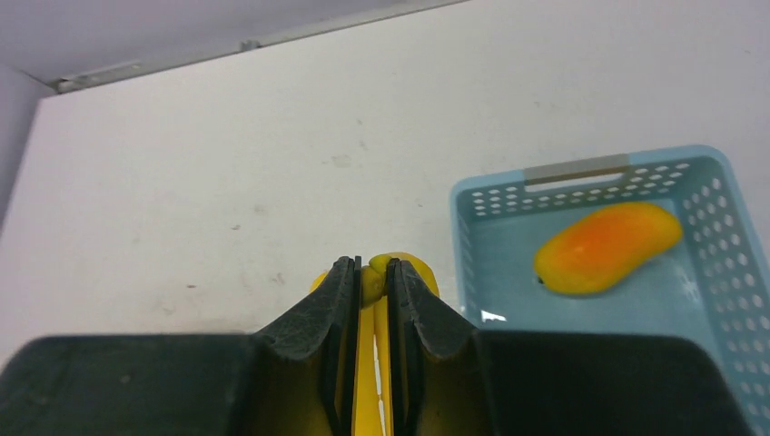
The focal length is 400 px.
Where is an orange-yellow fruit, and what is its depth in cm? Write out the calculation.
Position in the image: (592, 254)
Opposite edges: (543, 284), (666, 210)
Size in the image = √((666 - 543)² + (284 - 210)²) = 144 px
True size ≈ 11.5 cm
Distance = focal length × true size / size in the image = 400 × 11.5 / 144 = 31.9 cm
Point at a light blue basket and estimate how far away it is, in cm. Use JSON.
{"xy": [694, 294], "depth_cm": 34.0}
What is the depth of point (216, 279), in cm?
48.8
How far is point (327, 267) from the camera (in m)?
0.451
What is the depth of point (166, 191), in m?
0.557
